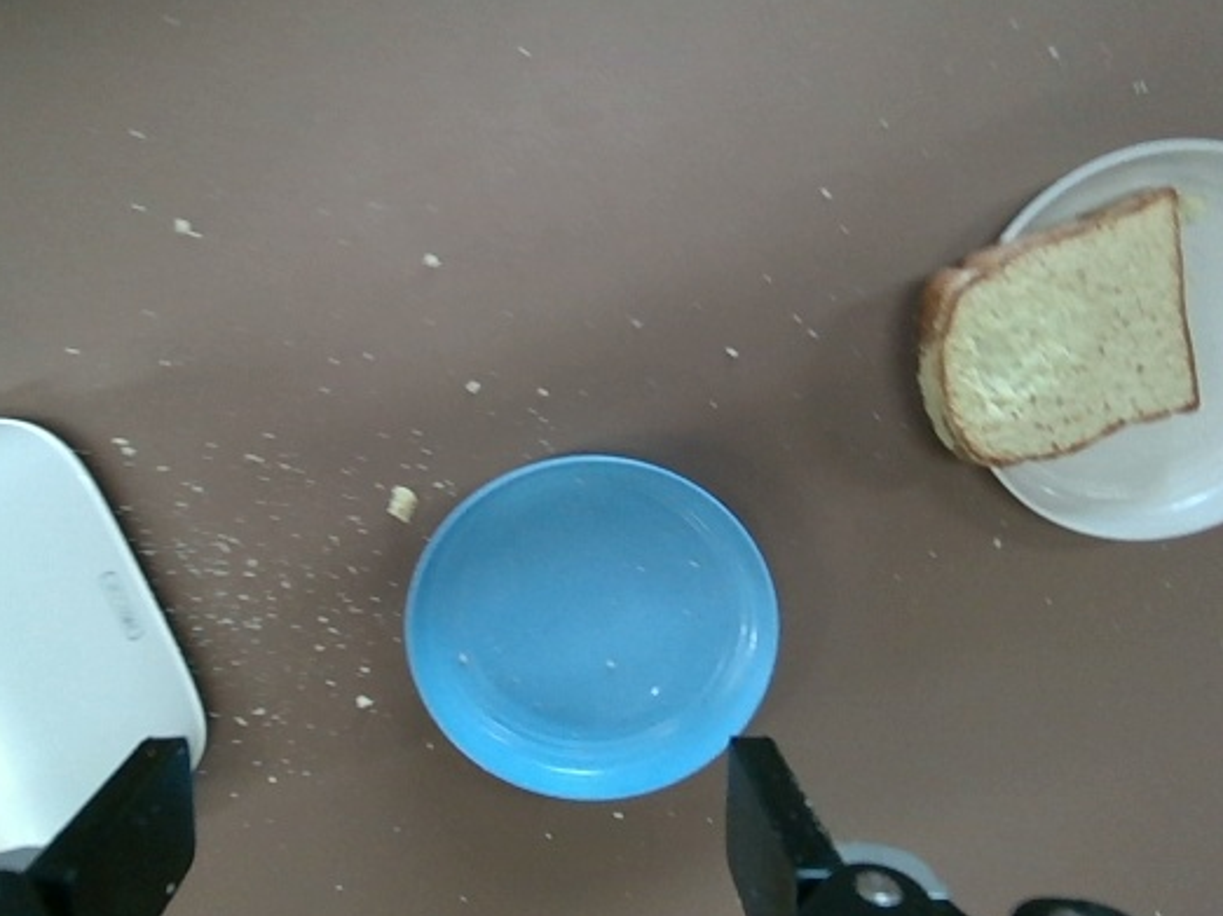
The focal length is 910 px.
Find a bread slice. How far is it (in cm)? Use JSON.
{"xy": [1057, 345], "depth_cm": 42.9}
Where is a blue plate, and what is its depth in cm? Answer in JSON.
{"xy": [593, 614], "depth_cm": 49.9}
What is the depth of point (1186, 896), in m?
0.528
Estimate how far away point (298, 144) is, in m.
0.458
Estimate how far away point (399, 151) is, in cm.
45.8
